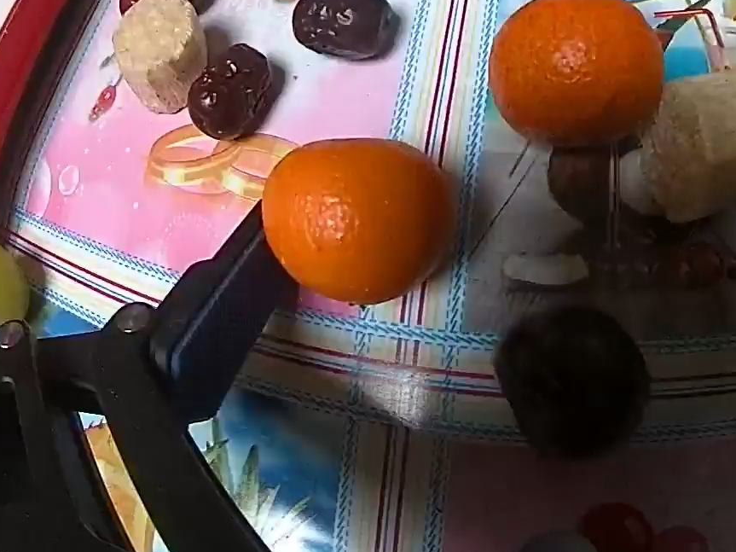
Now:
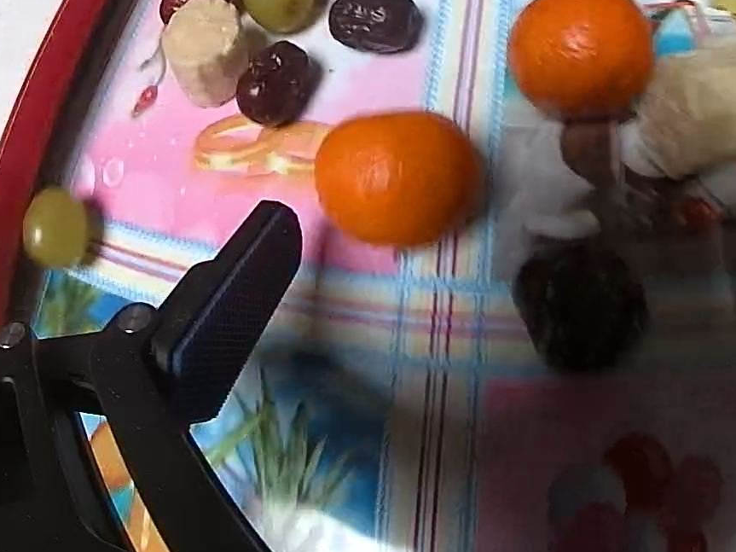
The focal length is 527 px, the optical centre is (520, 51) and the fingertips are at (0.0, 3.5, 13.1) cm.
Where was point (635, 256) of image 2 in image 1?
[628, 308]
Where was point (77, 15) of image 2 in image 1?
[37, 5]
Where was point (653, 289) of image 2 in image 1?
[647, 347]
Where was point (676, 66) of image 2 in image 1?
[688, 92]
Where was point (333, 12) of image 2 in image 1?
[296, 12]
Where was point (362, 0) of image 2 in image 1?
[329, 0]
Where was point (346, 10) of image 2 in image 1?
[310, 11]
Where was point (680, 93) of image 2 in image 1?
[692, 125]
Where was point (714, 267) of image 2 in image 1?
[718, 325]
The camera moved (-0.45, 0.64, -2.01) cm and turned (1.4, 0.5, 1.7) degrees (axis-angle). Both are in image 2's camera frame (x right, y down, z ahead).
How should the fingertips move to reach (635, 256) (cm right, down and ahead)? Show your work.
In image 1: (628, 308)
Lens distortion: too large to triangulate
Estimated depth ≈ 12.1 cm
Right of the camera ≈ 2.8 cm
Down from the camera ≈ 5.0 cm
Offset = (right, down, depth) − fingertips = (2.8, 5.0, 12.1) − (0.0, 3.5, 13.1) = (2.8, 1.5, -1.0) cm
Between the fingers? maybe
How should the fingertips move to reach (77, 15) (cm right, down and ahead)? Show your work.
In image 1: (37, 5)
Lens distortion: too large to triangulate
Estimated depth ≈ 13.8 cm
Right of the camera ≈ -15.9 cm
Down from the camera ≈ -1.3 cm
Offset = (right, down, depth) − fingertips = (-15.9, -1.3, 13.8) − (0.0, 3.5, 13.1) = (-15.9, -4.8, 0.7) cm
Between the fingers? no
